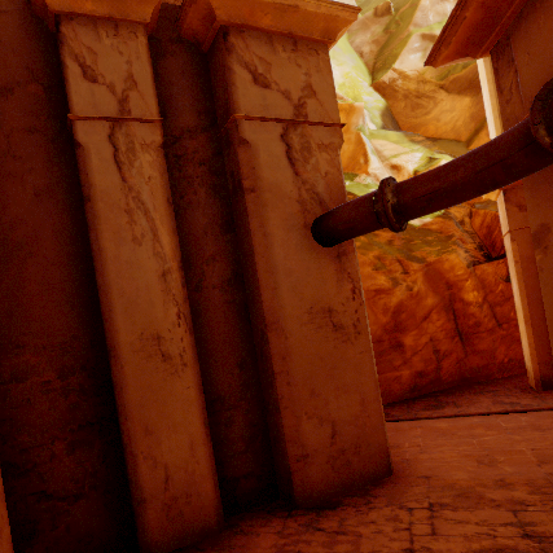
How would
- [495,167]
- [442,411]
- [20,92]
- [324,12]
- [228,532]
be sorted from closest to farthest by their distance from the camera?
[495,167]
[228,532]
[20,92]
[324,12]
[442,411]

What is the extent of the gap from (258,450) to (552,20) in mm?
6161

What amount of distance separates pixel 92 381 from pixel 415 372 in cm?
971

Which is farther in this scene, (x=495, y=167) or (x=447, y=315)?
(x=447, y=315)

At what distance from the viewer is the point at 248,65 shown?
6.61m

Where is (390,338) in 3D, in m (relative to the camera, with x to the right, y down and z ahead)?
(3.24, 1.88, 12.10)

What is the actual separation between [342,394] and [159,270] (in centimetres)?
332

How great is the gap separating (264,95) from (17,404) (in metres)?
5.56

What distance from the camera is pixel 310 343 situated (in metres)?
6.21

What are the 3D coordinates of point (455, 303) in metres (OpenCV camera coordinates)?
(5.51, 0.96, 13.38)

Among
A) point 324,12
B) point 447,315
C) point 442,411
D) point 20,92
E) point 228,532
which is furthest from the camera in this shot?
point 447,315

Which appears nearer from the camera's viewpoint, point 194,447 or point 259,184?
point 194,447

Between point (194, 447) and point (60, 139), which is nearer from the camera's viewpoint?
point (194, 447)

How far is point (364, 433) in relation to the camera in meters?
6.38

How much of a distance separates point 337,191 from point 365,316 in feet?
6.83

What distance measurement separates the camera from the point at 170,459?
202 inches

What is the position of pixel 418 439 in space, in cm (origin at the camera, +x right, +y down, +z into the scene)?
(282, 330, 814)

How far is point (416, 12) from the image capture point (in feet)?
70.5

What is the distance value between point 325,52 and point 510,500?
721cm

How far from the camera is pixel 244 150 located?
251 inches

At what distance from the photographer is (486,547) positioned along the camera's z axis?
4.23 meters

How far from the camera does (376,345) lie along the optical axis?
11890mm

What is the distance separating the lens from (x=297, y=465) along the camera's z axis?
577 centimetres
